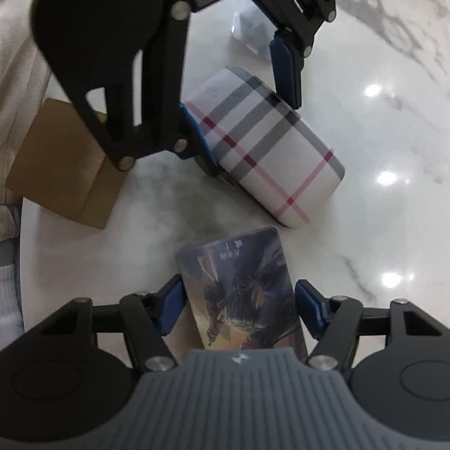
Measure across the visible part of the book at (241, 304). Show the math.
Actual size ≈ 4.7 cm
Edge pixels: (194, 317), (293, 291)
Size in the image = √((293 − 194)² + (317 − 291)²) = 102 px
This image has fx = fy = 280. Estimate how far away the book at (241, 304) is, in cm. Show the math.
Depth = focal length × actual size / size in the image = 280 × 4.7 / 102 = 12.9 cm
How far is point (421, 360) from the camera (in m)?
0.051
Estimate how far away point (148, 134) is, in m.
0.103
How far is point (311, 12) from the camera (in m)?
0.137
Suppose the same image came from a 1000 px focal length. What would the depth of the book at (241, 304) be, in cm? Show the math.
Depth = focal length × actual size / size in the image = 1000 × 4.7 / 102 = 46.1 cm
